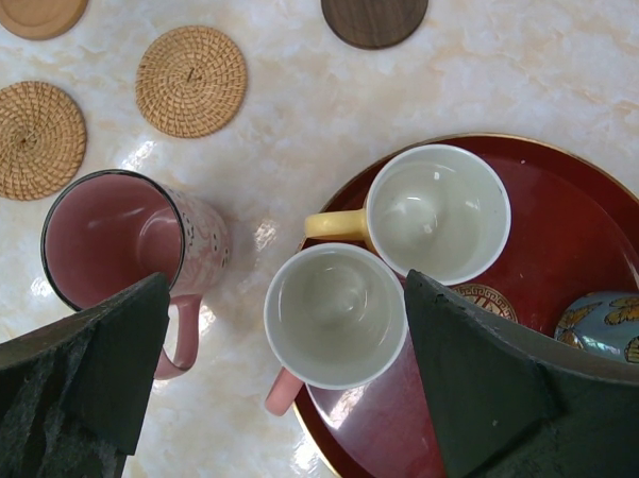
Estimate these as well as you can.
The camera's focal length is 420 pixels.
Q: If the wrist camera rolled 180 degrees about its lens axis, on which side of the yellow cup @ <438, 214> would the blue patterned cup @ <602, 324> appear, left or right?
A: Left.
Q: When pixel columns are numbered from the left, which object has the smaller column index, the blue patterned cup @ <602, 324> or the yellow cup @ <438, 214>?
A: The yellow cup.
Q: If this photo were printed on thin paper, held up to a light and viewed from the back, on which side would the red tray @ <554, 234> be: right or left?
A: Left.
